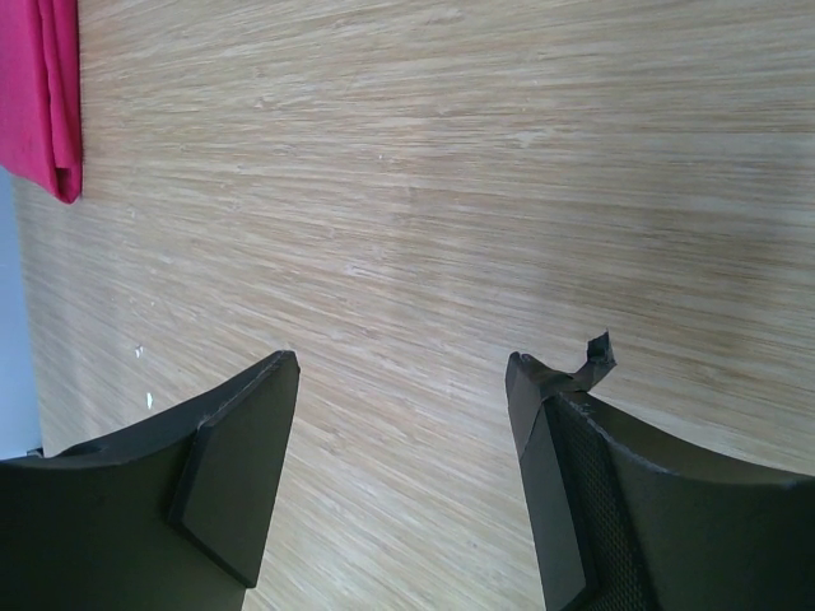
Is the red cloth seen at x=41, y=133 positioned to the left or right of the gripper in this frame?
Left
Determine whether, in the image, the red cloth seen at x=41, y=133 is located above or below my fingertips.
Above
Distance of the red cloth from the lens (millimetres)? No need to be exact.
418 mm
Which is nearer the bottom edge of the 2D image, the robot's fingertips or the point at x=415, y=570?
The point at x=415, y=570
